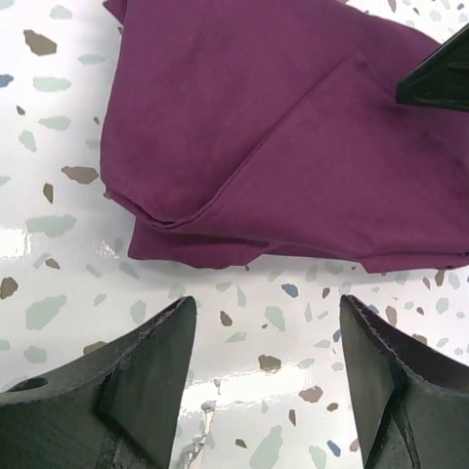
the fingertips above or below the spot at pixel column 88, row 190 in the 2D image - below
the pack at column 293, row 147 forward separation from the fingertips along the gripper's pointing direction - 4.8 inches
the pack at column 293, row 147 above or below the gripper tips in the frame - above
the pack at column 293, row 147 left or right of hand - right
